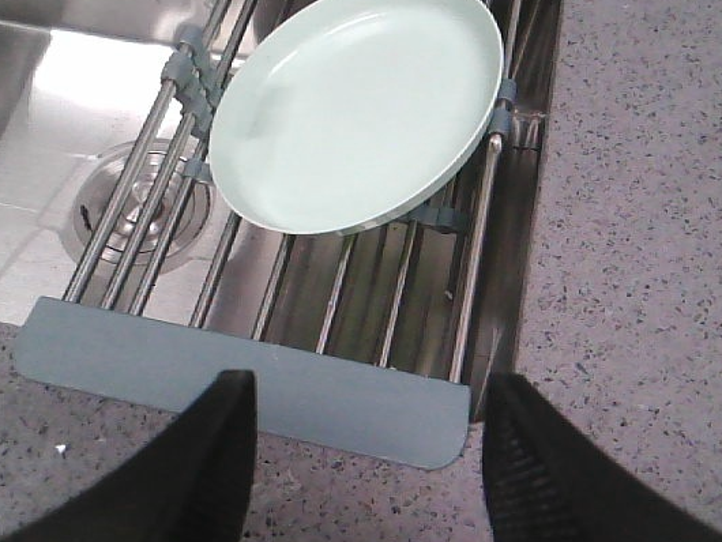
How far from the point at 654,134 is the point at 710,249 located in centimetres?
6.6

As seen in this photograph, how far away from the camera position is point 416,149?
38.0 cm

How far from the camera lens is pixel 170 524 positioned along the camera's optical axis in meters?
0.073

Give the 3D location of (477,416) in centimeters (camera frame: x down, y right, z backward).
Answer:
(6.0, 4.9, -27.8)

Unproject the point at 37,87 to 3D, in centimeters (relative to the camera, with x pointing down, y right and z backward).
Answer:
(-16.2, -28.4, -59.3)

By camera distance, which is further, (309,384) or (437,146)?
(437,146)

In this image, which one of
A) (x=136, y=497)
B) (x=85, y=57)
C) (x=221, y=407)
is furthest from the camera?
(x=85, y=57)

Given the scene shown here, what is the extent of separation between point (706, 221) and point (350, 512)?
20.3 centimetres

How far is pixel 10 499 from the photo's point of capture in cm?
26.9

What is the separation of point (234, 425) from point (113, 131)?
0.535 meters

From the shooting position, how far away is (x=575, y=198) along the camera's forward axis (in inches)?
12.30

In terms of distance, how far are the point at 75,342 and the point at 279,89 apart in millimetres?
216

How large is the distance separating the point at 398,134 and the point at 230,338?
0.169 meters

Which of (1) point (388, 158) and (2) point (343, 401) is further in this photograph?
(1) point (388, 158)

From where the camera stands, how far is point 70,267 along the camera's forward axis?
1.744 feet

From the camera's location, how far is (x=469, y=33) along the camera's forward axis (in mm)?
387

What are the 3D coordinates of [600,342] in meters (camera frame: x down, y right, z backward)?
(0.030, 0.100, -0.279)

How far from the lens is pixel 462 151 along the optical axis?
1.074 ft

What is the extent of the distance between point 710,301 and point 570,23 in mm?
172

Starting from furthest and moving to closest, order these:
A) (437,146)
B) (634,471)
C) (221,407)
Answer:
(437,146)
(634,471)
(221,407)

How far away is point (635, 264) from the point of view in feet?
0.964

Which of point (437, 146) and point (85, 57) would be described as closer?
point (437, 146)

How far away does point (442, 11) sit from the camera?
0.405 metres
